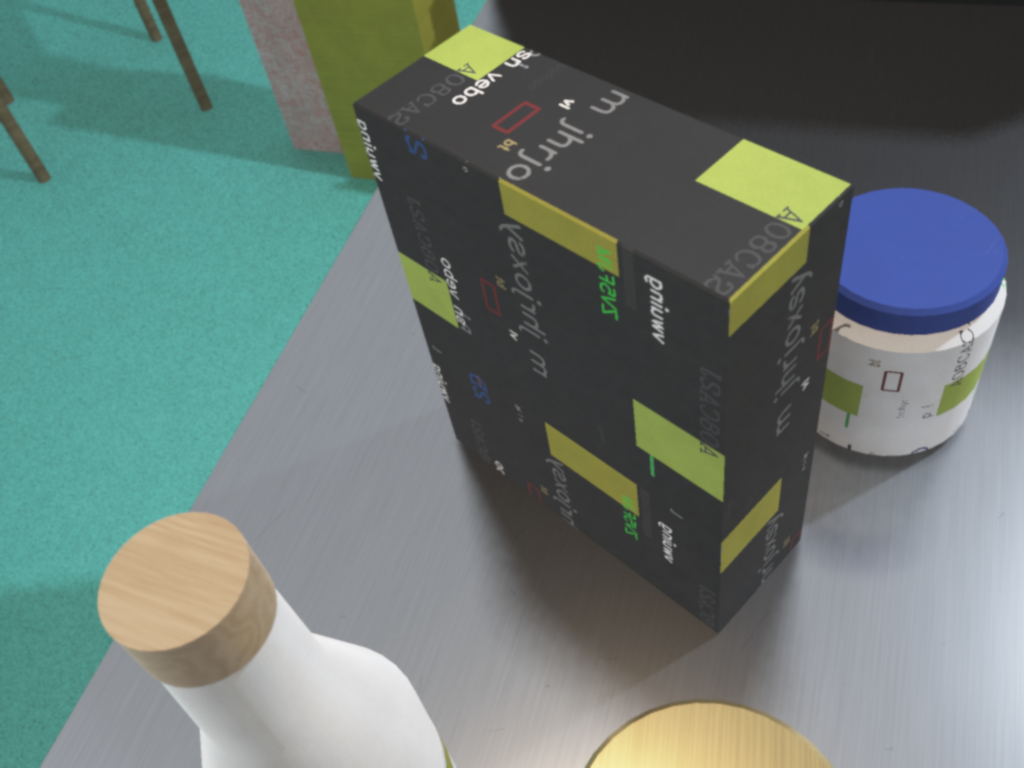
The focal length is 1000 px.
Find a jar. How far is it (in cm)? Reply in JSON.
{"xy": [910, 321], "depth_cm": 38.8}
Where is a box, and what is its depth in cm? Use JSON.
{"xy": [616, 305], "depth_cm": 30.6}
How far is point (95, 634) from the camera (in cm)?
142.3
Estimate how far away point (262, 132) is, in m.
2.16
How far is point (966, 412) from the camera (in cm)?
45.1
